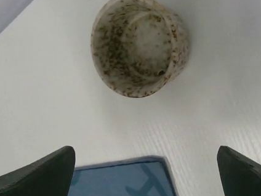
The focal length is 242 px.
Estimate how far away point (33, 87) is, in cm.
28.9
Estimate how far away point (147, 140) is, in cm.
23.3
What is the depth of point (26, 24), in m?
0.264
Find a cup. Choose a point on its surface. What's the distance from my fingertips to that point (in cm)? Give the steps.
Where the fingertips would meet: at (145, 150), depth ≈ 14.9 cm
Cup: at (139, 44), depth ≈ 20.1 cm
Forward = object depth - fingertip depth = 20.1 - 14.9 = 5.2 cm
Right of the fingertips ≈ -0.6 cm
Down from the fingertips ≈ -8.0 cm
Straight-line distance = sqrt(forward^2 + right^2 + down^2) = sqrt(5.2^2 + (-0.6)^2 + (-8.0)^2) = 9.6 cm
